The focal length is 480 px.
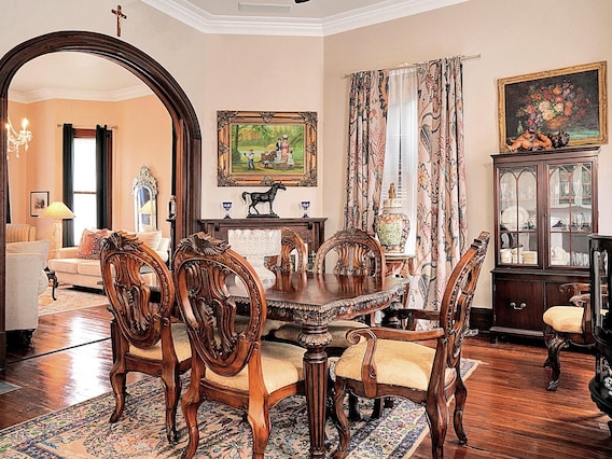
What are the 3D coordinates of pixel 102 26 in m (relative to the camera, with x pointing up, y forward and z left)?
(1.86, 4.40, 1.87)

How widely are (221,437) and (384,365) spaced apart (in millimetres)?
966

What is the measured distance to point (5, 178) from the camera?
3694mm

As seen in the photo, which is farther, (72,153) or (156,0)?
(72,153)

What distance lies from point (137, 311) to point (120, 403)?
57 centimetres

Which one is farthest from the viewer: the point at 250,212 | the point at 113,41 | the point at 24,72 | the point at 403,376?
the point at 24,72

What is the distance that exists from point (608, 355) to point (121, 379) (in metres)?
2.40

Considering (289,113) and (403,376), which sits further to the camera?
(289,113)

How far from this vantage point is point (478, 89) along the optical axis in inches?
189

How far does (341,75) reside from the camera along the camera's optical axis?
5632 mm

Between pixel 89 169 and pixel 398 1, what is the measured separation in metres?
6.35

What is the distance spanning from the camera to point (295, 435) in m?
2.47

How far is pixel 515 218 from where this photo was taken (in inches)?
172

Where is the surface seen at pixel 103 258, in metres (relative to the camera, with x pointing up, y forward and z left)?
(-0.14, 2.42, 1.02)

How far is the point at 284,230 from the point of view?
3605 millimetres

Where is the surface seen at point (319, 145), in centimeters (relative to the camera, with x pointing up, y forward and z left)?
(99, 572, -16)

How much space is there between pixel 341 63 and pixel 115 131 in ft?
16.3

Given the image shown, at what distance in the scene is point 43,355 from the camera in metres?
4.01

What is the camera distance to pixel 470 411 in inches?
112

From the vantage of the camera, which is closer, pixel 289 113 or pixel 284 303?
pixel 284 303

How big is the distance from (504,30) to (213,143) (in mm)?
3234

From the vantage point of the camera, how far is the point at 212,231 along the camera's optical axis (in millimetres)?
5406

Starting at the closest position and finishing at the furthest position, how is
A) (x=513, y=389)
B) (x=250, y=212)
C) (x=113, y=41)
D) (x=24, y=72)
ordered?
(x=513, y=389) → (x=113, y=41) → (x=250, y=212) → (x=24, y=72)
